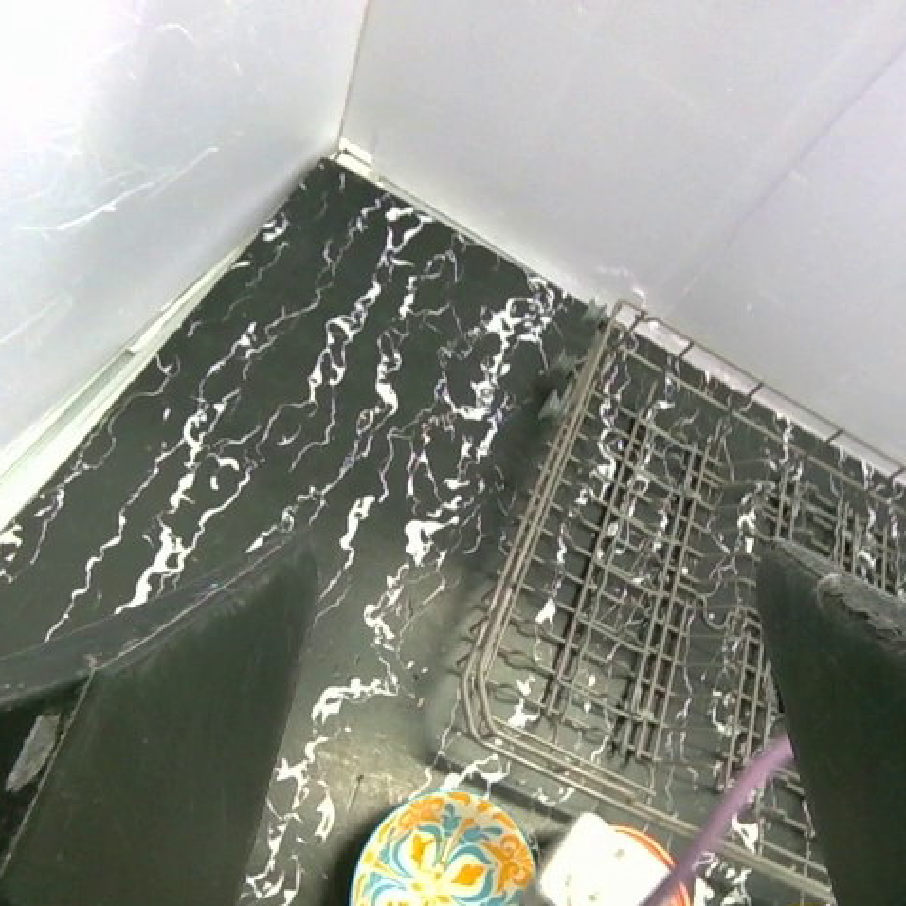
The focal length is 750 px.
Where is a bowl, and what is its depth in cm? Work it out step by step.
Pixel: (450, 851)
Opposite edges: (362, 850), (529, 850)
Size in pixels = 529 - 362 = 167 px
Actual size ≈ 10.8 cm
Distance = focal length · actual size / size in pixels = 750 · 10.8 / 167 = 48.5 cm
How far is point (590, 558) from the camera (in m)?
0.674
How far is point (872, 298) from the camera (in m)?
0.741
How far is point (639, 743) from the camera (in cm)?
60.9
